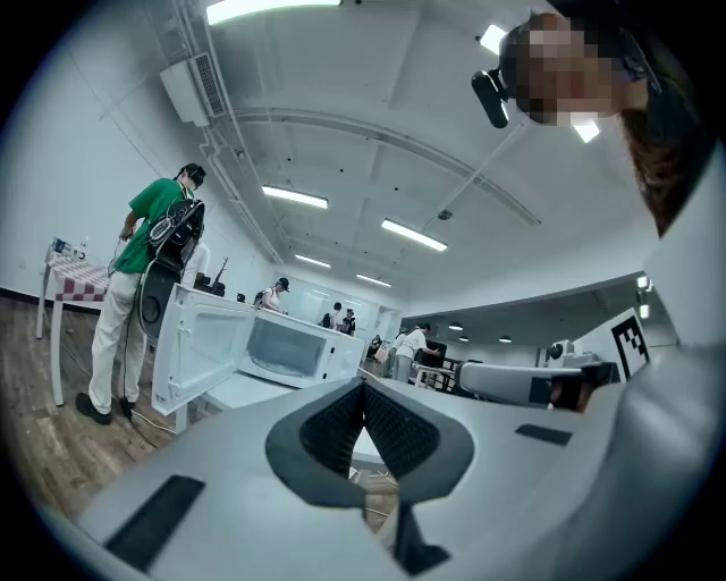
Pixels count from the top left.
- What's the depth of the spot at pixel x=361, y=240 in this frame? Report lengths in cm. Digits only.
= 497
- Estimate how far from the lens the spot at pixel x=246, y=165 is. Report lengths in cm. Digits only.
= 240
- How far is the spot at pixel x=319, y=218 from me, looking through this camera? Report lengths in cm. Digits only.
= 445
- The spot at pixel x=300, y=354 is how far from the camera? Report lengths in cm. Digits only.
= 68
- does the spot at pixel x=236, y=174 sit further than 510 cm away from the lens
True or false?
= false
- Between the spot at pixel x=246, y=165 and the spot at pixel x=361, y=240, how far is it? Report lengths in cm. Digits only.
= 345
